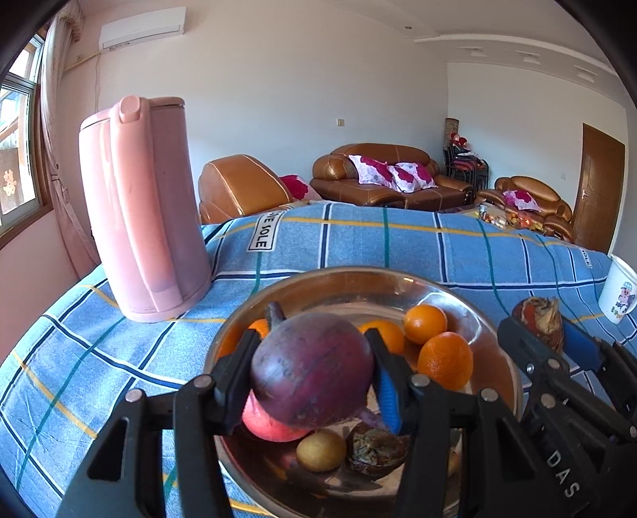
<question>Checking: how far is pixel column 277, row 164 from my camera right now? (Unit: meters) No need to be exact. Leave out the unit.</question>
<answer>2.31</answer>
<question>Checking: how far is pixel column 433, row 185 from my camera right now? (Unit: meters) No need to be exact. Leave out the unit.</question>
<answer>2.63</answer>
<question>Checking: how far is pixel column 482, row 423 from my camera right now? (Unit: meters) No need to be exact. Leave out the unit.</question>
<answer>0.05</answer>
